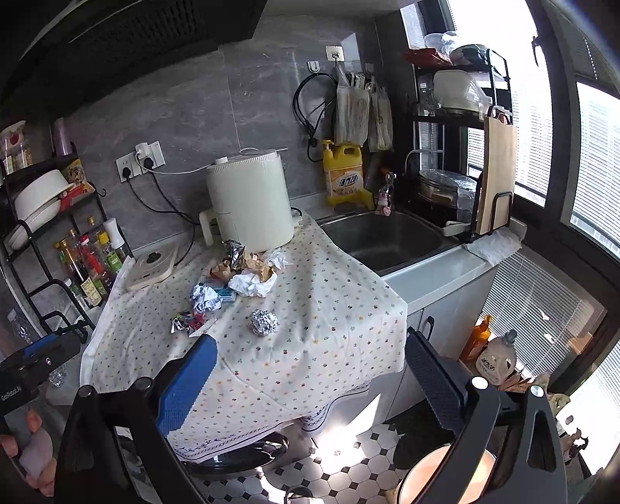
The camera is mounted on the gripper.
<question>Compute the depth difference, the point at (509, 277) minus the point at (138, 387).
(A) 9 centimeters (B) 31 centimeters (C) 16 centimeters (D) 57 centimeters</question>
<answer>D</answer>
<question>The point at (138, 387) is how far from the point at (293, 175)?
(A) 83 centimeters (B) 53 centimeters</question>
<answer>A</answer>
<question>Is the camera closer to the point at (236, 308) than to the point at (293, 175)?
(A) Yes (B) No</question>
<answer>A</answer>
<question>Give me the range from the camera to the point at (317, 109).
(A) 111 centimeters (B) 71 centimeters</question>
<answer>B</answer>
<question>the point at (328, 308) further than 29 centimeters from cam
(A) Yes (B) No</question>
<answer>A</answer>
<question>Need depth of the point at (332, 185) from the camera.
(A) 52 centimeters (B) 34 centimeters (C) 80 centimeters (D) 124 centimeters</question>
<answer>C</answer>
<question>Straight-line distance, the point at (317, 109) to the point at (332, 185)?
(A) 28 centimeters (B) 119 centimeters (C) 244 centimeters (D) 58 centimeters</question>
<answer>A</answer>
